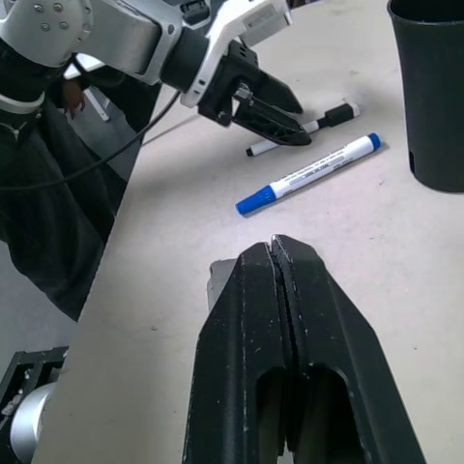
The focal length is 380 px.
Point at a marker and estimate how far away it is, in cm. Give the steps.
Location: (365, 145)
Endpoints: (238, 209), (379, 139)
Span in the image = √((379 − 238)² + (209 − 139)²) = 157 px
True span ≈ 12.1 cm
Depth = focal length × true span / span in the image = 380 × 12.1 / 157 = 29.3 cm
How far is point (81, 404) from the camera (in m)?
0.221
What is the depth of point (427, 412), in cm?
16.4
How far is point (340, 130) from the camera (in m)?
0.329
